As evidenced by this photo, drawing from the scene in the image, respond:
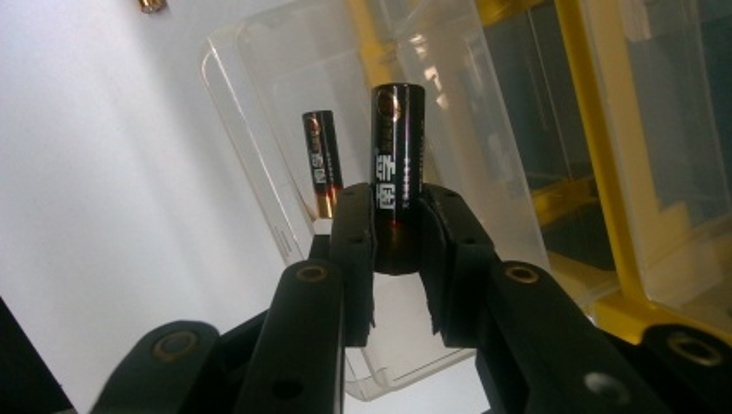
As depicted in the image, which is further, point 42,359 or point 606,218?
point 42,359

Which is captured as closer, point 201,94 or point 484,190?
point 484,190

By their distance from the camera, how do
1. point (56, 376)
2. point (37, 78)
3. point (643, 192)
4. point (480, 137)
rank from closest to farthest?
point (643, 192) → point (480, 137) → point (37, 78) → point (56, 376)

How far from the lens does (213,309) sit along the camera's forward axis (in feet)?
0.99

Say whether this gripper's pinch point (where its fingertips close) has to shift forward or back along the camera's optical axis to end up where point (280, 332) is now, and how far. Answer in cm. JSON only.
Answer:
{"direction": "back", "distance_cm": 5.5}

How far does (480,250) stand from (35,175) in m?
0.32

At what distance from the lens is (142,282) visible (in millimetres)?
287

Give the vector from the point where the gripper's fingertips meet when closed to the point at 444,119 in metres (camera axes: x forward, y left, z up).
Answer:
(0.081, -0.032, 0.051)

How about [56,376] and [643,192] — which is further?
[56,376]

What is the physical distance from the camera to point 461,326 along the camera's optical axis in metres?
0.08

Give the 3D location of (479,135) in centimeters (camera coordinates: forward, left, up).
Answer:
(19.5, -5.9, 3.7)

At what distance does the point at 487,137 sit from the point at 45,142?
0.29 metres

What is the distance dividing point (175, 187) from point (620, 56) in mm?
280

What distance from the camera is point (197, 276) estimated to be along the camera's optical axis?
0.29 metres

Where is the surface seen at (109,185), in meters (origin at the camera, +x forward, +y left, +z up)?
(0.271, 0.186, 0.015)

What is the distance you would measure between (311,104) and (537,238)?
0.19 m

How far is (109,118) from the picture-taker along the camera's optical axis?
26.4 centimetres

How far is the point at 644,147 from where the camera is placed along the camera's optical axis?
0.11m

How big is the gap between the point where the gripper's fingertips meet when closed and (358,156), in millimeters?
200

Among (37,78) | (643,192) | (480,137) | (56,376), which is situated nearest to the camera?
(643,192)

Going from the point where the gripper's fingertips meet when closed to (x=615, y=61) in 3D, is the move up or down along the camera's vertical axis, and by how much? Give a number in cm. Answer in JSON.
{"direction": "up", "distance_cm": 4.5}

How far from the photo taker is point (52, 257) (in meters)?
0.27

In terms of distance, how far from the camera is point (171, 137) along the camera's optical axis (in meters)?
0.28

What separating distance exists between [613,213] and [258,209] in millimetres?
243

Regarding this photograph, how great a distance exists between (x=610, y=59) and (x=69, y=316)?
36.1 centimetres

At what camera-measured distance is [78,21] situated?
0.826 ft

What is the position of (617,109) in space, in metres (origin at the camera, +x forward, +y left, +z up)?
(0.101, -0.069, 0.026)
